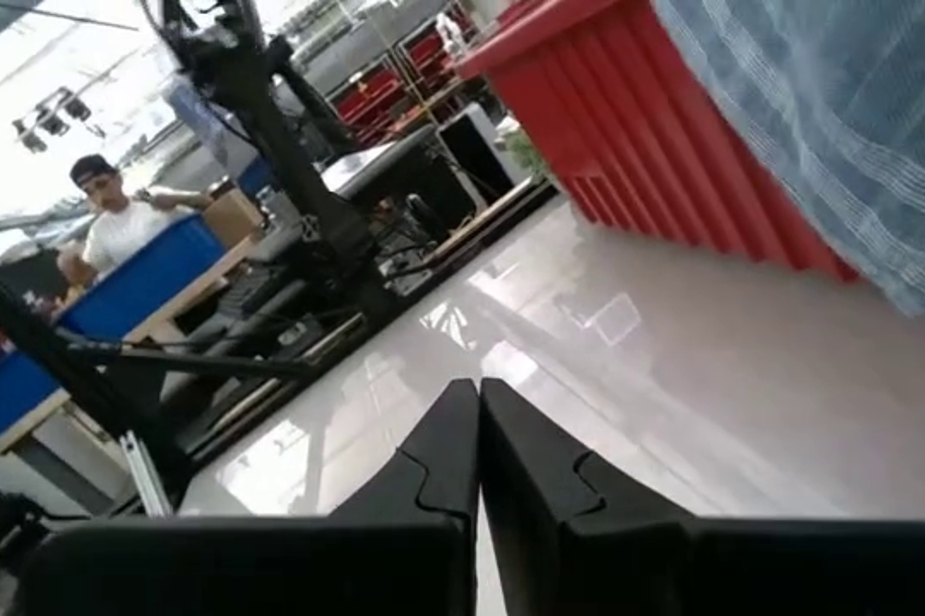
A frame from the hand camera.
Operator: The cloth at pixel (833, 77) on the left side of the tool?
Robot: no
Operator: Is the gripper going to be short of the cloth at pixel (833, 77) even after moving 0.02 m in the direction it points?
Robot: yes
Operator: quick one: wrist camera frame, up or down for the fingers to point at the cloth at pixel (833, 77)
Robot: up
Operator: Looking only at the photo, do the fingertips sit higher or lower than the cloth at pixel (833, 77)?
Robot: lower
